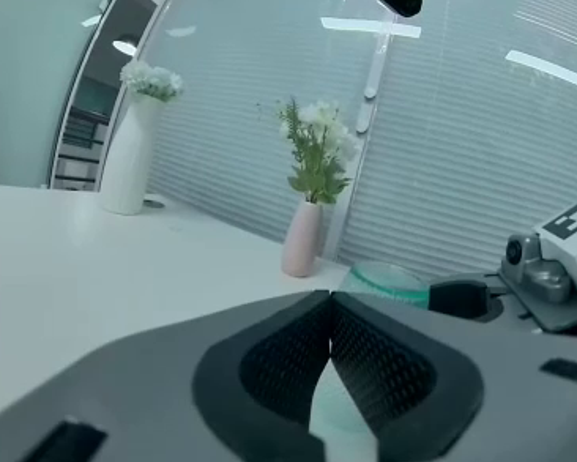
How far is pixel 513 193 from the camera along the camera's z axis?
1.402ft

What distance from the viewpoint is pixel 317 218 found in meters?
0.399

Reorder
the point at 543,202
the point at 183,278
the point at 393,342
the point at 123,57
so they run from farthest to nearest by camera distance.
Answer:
the point at 123,57, the point at 543,202, the point at 183,278, the point at 393,342

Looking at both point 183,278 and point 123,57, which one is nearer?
point 183,278

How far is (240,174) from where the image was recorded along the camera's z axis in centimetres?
69.9

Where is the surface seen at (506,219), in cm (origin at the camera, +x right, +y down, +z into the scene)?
(53.5, -0.2, 44.3)

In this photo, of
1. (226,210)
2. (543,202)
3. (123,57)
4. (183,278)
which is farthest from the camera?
(123,57)

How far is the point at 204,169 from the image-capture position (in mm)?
751

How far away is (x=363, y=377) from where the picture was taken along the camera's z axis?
0.084 m

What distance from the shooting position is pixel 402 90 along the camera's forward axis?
1.633ft

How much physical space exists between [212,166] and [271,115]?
0.254 metres

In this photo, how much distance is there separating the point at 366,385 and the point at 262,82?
77.2 centimetres

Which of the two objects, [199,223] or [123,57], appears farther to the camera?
[123,57]

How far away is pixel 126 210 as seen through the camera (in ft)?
1.480

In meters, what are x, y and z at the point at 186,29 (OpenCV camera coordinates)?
(-0.470, -0.814, 0.754)

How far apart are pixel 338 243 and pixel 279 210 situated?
184 millimetres

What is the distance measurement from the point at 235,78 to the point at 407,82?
1.792 feet

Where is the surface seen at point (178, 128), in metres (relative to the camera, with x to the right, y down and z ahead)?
(-0.409, -0.354, 0.786)

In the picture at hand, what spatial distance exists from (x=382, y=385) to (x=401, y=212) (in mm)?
538

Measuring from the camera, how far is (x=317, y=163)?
40.8 cm

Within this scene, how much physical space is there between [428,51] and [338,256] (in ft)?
2.045

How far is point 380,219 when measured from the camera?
1.848ft

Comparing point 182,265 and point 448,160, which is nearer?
point 182,265
